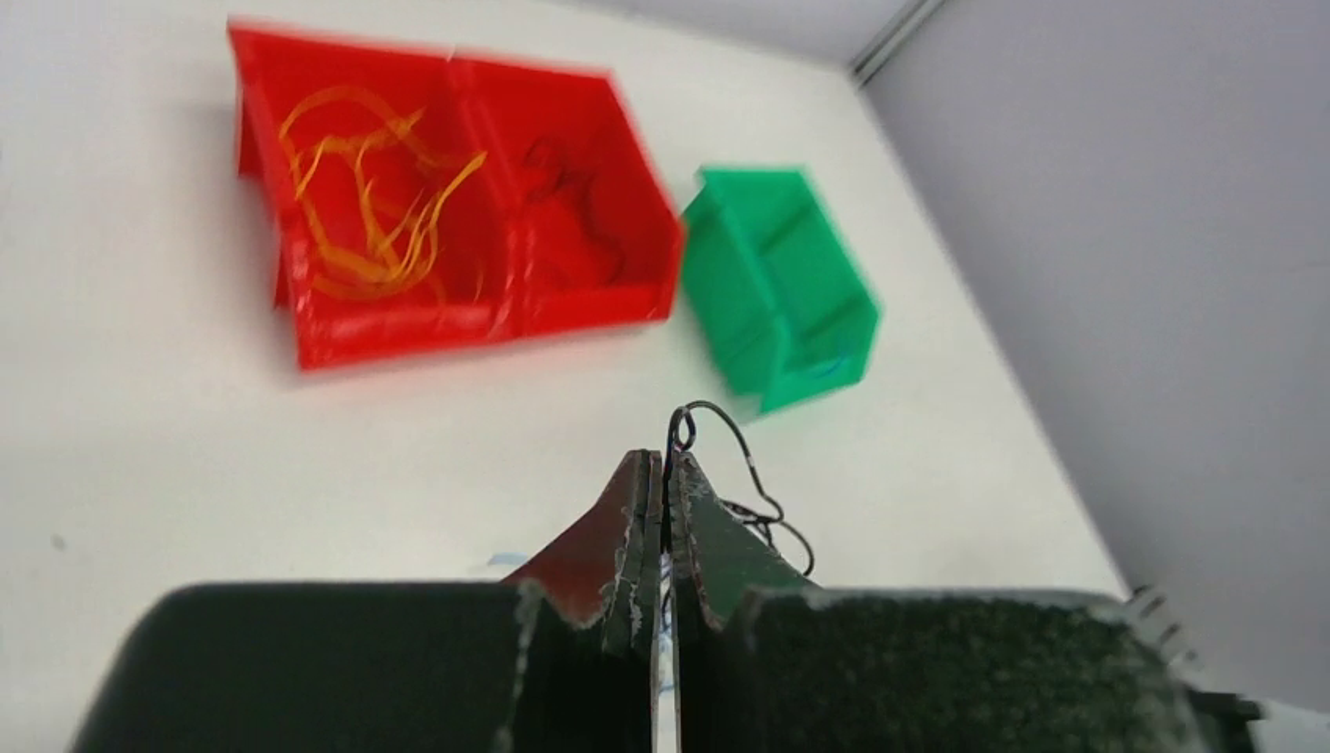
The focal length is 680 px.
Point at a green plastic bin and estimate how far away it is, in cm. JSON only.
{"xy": [783, 267], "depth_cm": 59.2}
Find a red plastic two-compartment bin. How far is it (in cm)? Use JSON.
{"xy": [555, 231], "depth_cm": 49.9}
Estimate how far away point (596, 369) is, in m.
0.469
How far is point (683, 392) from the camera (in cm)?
50.0
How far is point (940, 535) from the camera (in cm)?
57.4
